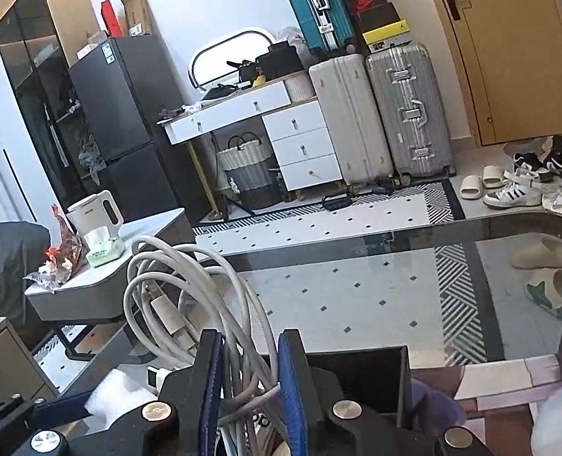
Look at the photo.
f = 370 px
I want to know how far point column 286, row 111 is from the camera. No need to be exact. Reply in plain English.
The z-distance from the camera to point column 286, row 111 is 199 cm.

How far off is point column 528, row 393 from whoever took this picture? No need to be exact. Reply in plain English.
The z-distance from the camera to point column 528, row 393 is 22 cm.

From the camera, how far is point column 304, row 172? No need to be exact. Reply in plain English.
From the look of it, point column 304, row 172 is 213 cm from the camera.

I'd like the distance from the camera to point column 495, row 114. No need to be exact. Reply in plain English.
Looking through the camera, point column 495, row 114 is about 203 cm away.

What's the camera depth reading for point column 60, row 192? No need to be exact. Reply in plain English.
Seen from the camera, point column 60, row 192 lies at a depth of 276 cm.

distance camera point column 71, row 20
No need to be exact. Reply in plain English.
Measured from the camera, point column 71, row 20 is 219 cm away.

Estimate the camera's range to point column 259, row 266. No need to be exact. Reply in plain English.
In camera coordinates, point column 259, row 266 has a depth of 61 cm.

